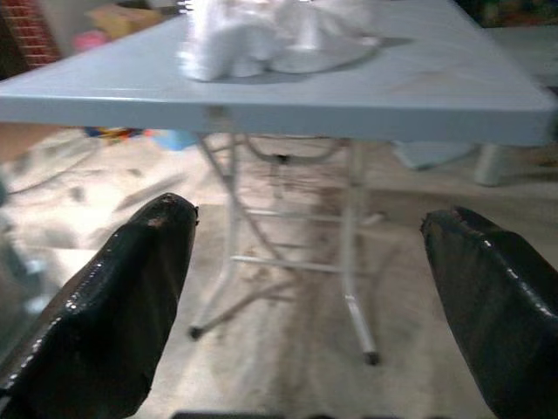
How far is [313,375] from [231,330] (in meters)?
0.26

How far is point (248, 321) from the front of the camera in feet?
3.36

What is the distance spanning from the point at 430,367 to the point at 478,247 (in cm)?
96.1

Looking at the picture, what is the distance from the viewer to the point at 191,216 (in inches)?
3.92

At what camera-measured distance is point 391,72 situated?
1.557ft

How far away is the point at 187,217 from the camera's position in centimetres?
9.6

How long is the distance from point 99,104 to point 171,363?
2.372 ft

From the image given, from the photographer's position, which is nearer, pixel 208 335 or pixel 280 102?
pixel 280 102

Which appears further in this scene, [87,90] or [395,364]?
[395,364]

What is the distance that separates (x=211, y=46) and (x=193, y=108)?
0.09 meters

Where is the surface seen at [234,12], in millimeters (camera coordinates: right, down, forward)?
(-63, -268, 492)

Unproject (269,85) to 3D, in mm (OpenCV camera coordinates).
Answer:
(-12, -159, 470)

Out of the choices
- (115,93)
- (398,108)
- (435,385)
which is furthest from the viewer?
(435,385)

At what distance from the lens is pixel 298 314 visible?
103.0 centimetres

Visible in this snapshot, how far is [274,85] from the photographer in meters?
0.47

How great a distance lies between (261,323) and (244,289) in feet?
0.46

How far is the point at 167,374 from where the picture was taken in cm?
92.4

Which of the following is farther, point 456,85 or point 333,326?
point 333,326

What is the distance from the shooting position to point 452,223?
0.283ft

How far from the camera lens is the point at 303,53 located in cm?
48.3

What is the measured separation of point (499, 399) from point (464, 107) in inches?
14.61

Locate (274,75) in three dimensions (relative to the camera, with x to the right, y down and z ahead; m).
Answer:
(-0.007, -0.182, 0.497)

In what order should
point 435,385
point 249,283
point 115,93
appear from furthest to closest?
1. point 249,283
2. point 435,385
3. point 115,93
